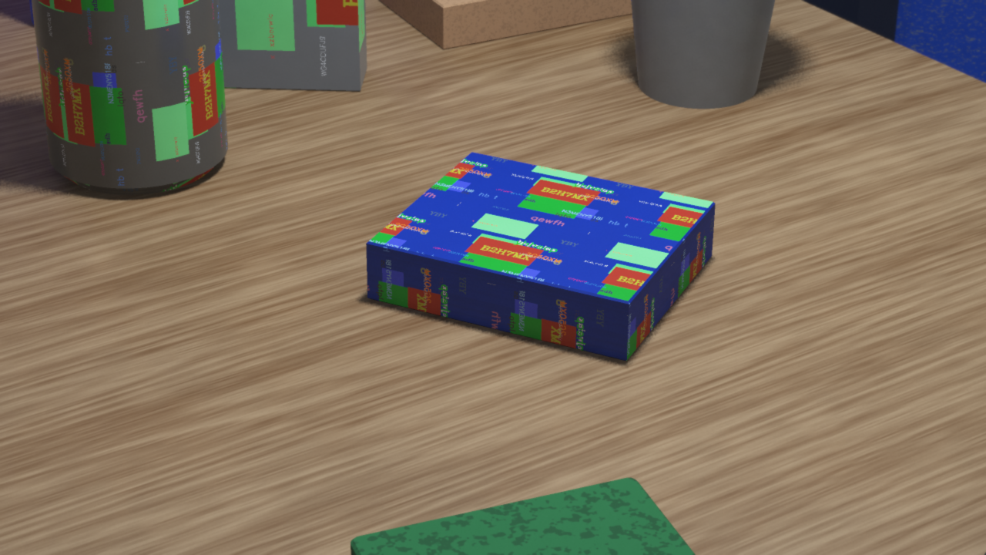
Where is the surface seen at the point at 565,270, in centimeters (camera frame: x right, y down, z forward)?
(2.7, -0.3, 75.5)

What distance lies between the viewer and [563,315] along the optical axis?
74.9cm

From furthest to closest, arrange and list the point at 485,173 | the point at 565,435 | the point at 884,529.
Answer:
1. the point at 485,173
2. the point at 565,435
3. the point at 884,529

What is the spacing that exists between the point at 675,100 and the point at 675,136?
0.034 meters

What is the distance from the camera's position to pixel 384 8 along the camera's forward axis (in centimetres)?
107.0

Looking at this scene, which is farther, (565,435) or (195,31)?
(195,31)

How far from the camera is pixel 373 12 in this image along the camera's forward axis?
3.495 ft

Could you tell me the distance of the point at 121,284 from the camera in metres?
0.797

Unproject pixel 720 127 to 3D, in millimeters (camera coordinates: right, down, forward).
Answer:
(107, -71, 935)

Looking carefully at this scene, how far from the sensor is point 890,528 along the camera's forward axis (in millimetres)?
653

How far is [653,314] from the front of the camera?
0.763 m

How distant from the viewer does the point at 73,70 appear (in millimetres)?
839

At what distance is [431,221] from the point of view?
2.593ft

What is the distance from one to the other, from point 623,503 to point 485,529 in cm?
4.5

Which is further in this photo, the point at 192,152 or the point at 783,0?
the point at 783,0

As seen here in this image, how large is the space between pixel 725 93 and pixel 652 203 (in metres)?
0.164

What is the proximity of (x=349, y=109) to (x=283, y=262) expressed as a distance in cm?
15.8
